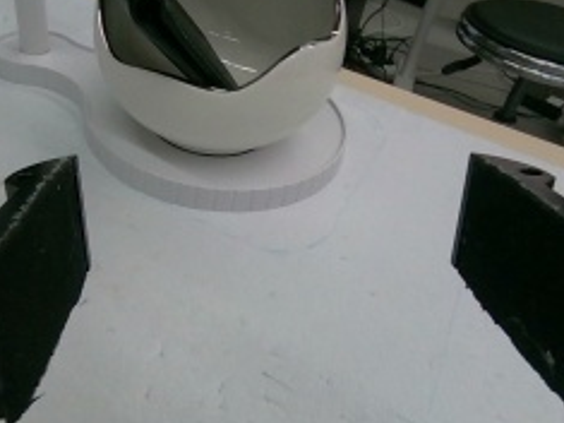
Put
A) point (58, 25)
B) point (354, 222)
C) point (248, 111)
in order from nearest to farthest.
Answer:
1. point (248, 111)
2. point (354, 222)
3. point (58, 25)

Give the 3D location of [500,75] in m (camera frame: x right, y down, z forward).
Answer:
(0.870, -0.545, 2.191)

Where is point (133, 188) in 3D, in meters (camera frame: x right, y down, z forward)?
(-0.083, -0.013, 0.283)

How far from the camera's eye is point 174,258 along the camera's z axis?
25.1 centimetres

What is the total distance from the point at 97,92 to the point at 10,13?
17.4cm

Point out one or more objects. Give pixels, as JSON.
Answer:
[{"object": "bowl", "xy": [219, 42]}]

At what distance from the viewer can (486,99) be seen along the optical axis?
200.4 cm

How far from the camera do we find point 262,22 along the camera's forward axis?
0.31 m

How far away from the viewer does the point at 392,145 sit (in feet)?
1.21

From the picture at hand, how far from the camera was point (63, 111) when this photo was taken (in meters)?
0.33

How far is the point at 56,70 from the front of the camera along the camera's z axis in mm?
336

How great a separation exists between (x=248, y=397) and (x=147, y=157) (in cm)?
14.5

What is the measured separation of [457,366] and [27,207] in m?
0.21

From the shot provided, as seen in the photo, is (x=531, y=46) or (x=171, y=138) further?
(x=531, y=46)

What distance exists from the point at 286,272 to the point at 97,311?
0.09m

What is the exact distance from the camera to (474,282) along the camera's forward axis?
116 millimetres

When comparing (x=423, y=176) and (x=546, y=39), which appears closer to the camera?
(x=423, y=176)

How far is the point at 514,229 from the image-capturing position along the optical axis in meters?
0.10
